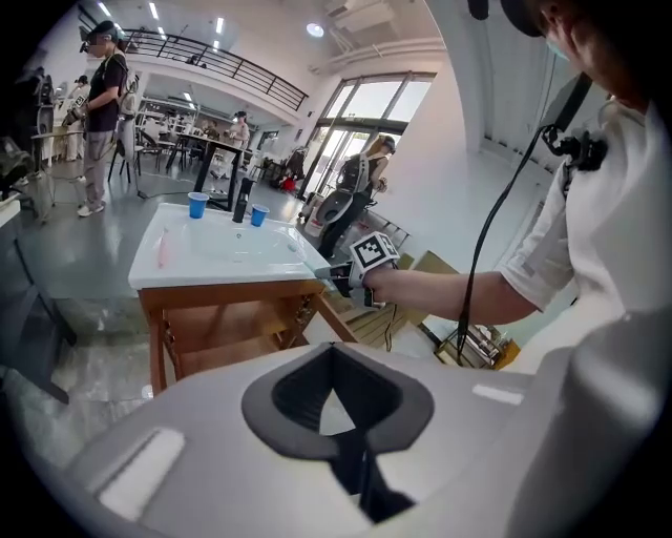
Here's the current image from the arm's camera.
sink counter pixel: x=209, y=271
